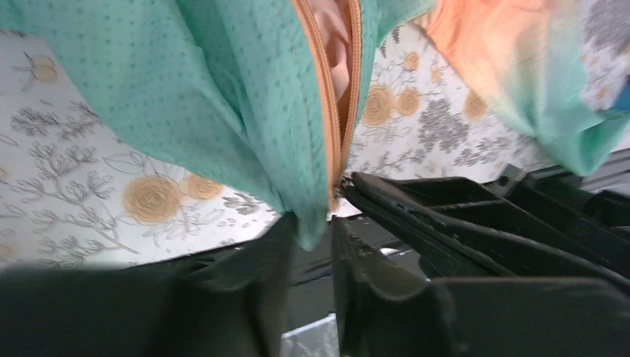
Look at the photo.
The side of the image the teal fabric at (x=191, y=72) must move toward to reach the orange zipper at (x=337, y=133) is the right.
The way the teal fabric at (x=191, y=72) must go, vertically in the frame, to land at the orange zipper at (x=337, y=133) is down.
